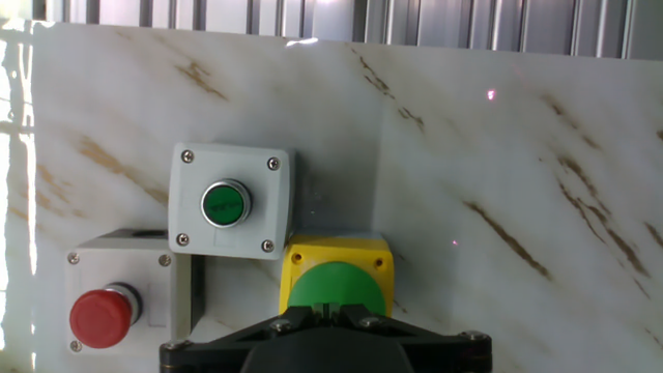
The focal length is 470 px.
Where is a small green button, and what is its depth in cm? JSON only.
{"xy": [222, 200], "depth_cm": 27.6}
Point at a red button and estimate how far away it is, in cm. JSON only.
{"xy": [99, 316], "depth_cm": 26.7}
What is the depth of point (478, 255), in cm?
36.4
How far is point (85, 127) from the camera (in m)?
0.35
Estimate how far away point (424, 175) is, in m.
0.36
